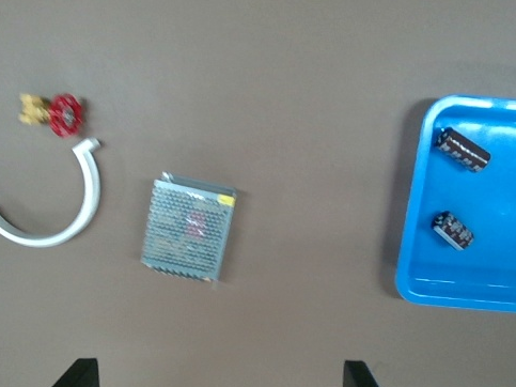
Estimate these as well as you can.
If some code reports x(the white curved clip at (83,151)) > x(the dark brown cylindrical capacitor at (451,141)) for this photo, which way across the image, right or left, does its x-axis run?
left
If the image were rotated 90 degrees counterclockwise, would the white curved clip be above or below the dark brown cylindrical capacitor?
below
